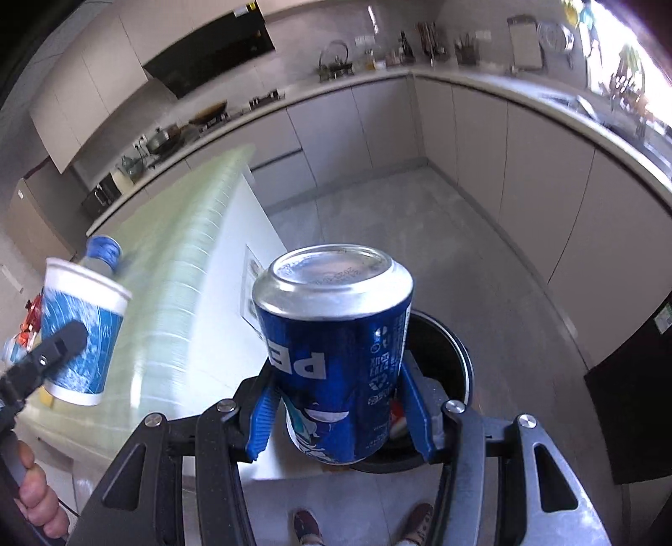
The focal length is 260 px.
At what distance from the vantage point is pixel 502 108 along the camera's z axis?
0.68 m

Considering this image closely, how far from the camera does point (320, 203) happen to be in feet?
6.08

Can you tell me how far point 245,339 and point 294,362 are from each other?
36.8 centimetres

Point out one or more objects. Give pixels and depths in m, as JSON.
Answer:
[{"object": "round black trash bin", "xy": [444, 360], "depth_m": 0.345}, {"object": "blue Pepsi can", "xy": [336, 360], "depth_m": 0.083}]

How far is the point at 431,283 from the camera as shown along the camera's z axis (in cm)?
119.0

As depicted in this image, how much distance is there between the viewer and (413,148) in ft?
5.46

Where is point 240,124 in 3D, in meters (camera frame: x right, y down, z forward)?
(-0.626, -1.058, 1.333)

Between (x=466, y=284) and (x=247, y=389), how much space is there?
48.14 inches

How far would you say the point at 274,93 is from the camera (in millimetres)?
1404

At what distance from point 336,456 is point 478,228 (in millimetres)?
1507

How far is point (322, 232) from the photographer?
5.393 ft

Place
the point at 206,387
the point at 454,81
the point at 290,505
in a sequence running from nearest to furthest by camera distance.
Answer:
the point at 206,387 → the point at 290,505 → the point at 454,81

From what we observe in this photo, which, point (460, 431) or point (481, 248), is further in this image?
point (481, 248)

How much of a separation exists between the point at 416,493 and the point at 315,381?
0.95 m

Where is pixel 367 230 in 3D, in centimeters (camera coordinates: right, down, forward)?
(17.6, -35.6, 153.8)

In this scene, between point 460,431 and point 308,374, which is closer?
point 460,431

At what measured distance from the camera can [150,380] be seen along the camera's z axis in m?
0.18

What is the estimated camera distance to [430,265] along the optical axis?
125.3cm
